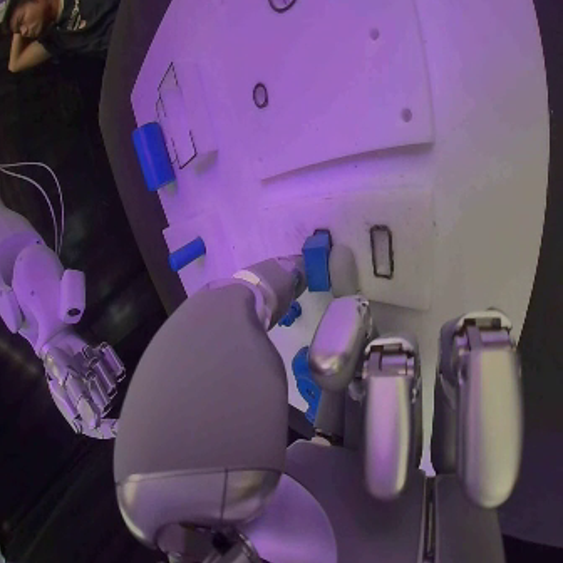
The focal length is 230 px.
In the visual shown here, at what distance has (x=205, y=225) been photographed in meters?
0.228

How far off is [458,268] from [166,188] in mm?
326

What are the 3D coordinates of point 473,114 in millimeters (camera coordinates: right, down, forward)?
(76, -58, 64)

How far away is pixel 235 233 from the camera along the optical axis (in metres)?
0.212

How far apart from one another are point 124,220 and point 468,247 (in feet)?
4.139

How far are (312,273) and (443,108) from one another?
9.6 cm

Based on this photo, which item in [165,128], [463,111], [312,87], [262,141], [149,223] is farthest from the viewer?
[149,223]

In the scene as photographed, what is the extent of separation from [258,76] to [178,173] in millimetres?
163

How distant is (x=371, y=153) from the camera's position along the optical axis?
0.340 ft

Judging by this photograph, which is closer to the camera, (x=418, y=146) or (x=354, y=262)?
(x=418, y=146)

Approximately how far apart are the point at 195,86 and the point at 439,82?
0.173 metres

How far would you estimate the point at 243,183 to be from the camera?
0.177 m

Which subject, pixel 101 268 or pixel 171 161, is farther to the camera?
pixel 101 268

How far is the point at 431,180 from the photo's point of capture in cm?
8.8

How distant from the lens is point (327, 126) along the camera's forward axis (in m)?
0.106

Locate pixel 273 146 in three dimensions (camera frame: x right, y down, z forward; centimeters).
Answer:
(-0.6, -6.7, 13.4)

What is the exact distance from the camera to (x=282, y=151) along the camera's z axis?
5.15 inches

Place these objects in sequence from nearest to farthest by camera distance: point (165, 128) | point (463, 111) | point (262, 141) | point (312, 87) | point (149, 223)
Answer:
point (463, 111) → point (312, 87) → point (262, 141) → point (165, 128) → point (149, 223)

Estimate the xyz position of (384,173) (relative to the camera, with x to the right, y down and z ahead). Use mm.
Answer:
(50, -45, 103)

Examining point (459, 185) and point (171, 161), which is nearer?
point (459, 185)

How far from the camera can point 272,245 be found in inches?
6.80

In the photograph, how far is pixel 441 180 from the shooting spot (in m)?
0.084

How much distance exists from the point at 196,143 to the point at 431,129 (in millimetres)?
164
